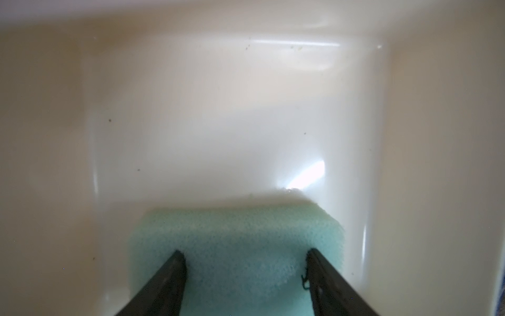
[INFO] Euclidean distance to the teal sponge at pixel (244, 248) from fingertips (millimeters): 9
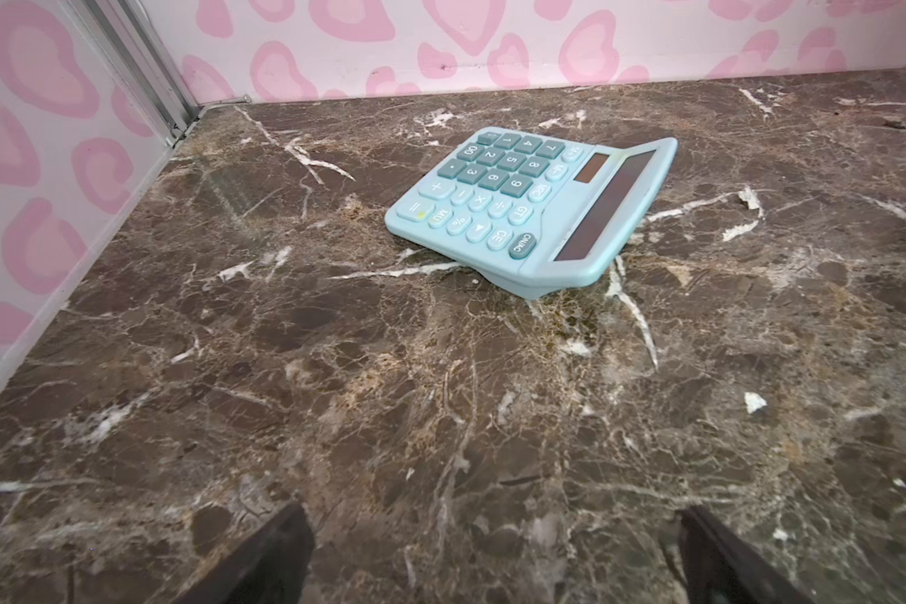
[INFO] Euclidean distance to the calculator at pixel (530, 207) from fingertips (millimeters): 161
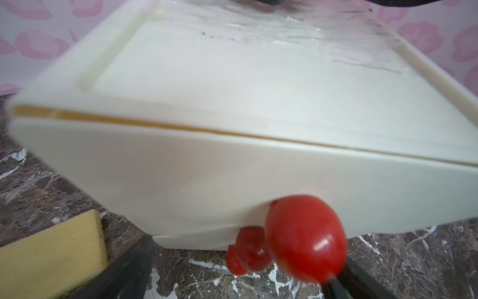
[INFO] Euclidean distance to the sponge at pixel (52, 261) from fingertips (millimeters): 217
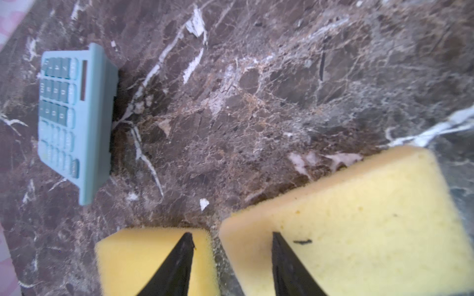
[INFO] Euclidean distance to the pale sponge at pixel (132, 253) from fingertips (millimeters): 100
